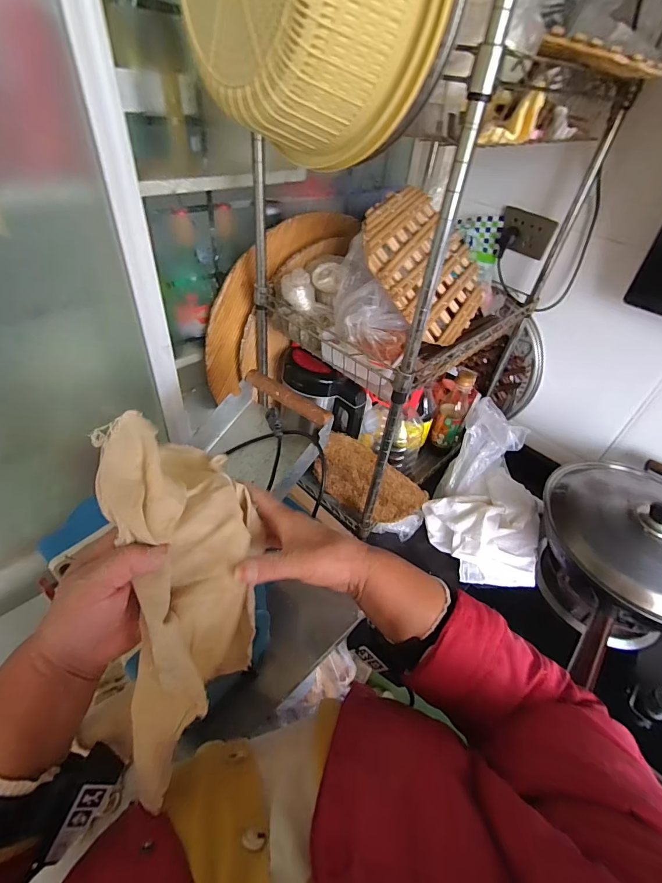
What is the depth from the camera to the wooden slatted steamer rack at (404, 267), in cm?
68.8
